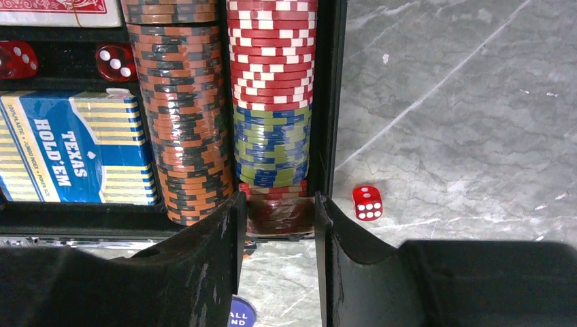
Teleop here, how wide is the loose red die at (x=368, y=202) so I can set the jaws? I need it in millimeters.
Close to 17 millimeters.
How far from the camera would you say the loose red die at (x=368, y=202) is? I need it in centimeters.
I'd estimate 18.9 centimeters.
